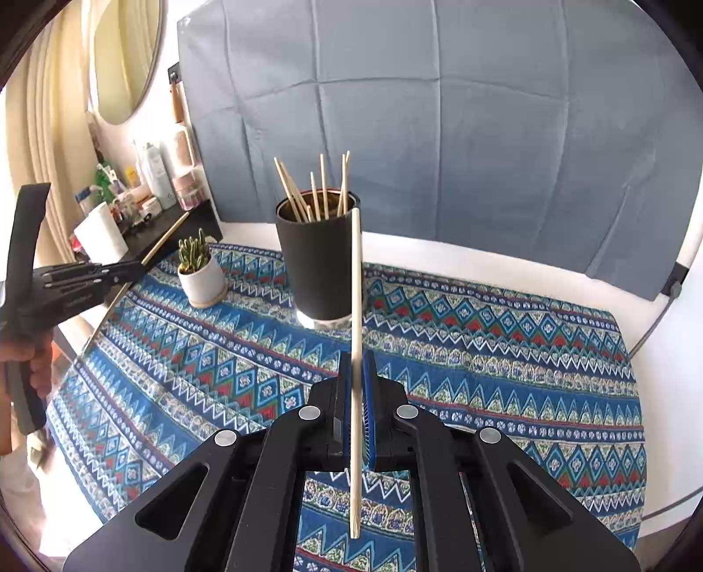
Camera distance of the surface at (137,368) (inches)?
13.1 inches
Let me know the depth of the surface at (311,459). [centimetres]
6.5 centimetres
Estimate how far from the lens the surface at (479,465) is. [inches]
2.2 inches
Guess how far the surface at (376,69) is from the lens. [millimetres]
319 millimetres
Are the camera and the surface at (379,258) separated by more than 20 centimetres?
yes
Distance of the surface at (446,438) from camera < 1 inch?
no
